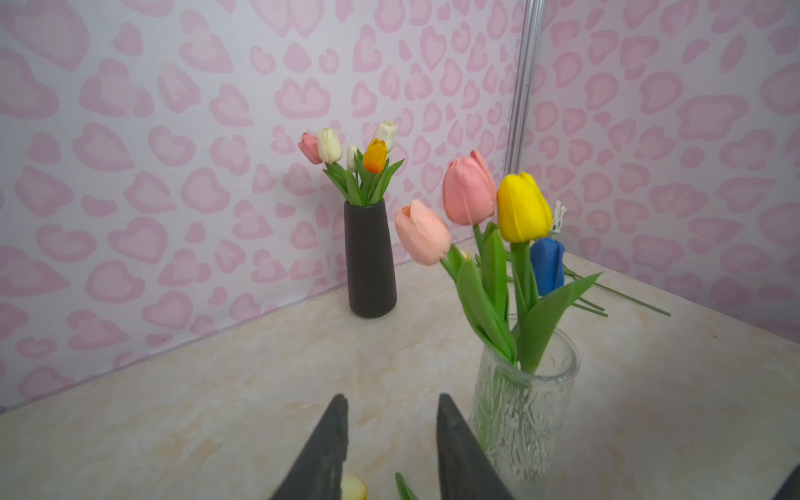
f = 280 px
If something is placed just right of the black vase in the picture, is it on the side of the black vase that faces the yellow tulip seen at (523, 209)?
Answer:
yes
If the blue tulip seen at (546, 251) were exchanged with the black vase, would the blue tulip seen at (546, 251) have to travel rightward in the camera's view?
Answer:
no
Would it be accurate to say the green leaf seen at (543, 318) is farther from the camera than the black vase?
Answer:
no
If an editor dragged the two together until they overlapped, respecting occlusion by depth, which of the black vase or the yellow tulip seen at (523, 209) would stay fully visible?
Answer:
the yellow tulip
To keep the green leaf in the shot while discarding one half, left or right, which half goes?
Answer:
left
